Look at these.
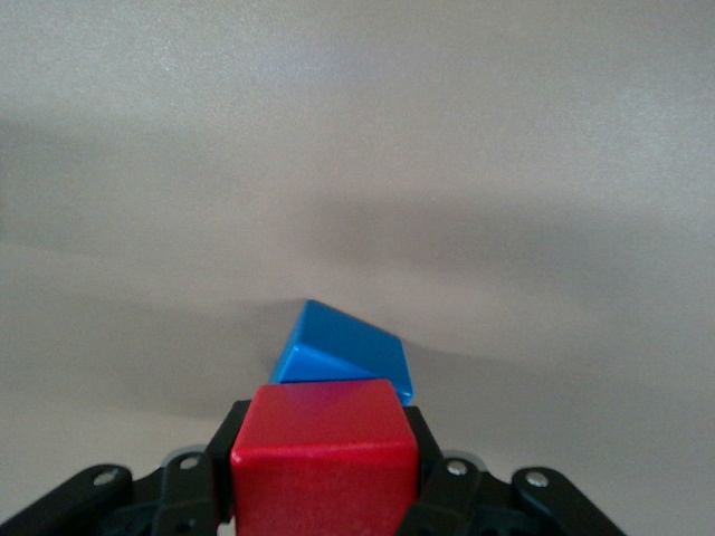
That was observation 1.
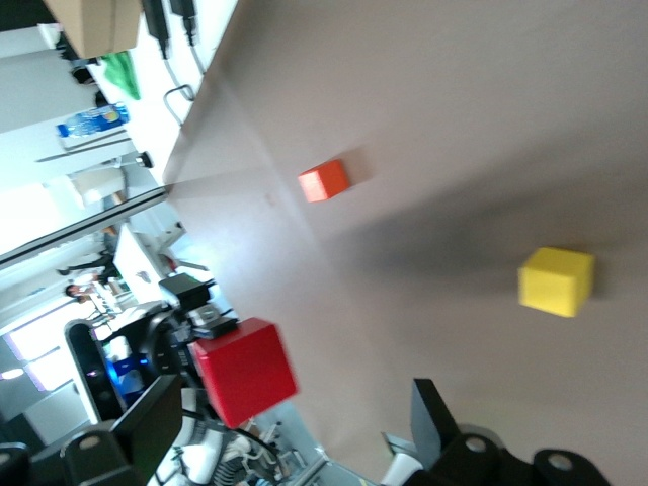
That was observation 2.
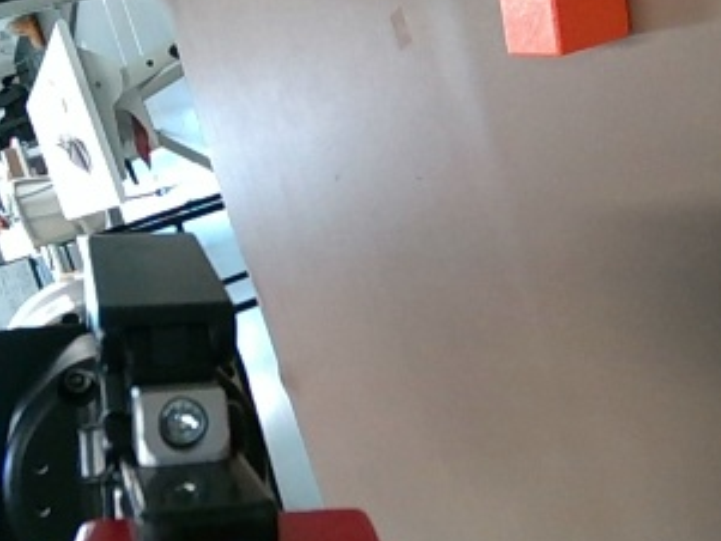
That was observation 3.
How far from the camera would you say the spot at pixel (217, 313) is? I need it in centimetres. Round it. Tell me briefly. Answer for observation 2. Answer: Roughly 33 cm.
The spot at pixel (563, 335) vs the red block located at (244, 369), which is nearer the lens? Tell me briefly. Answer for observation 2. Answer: Closer: the red block located at (244, 369)
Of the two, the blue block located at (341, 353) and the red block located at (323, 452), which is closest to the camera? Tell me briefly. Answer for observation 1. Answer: the red block
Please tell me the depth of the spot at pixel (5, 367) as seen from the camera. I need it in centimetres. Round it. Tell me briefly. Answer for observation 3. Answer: Maybe 26 cm.
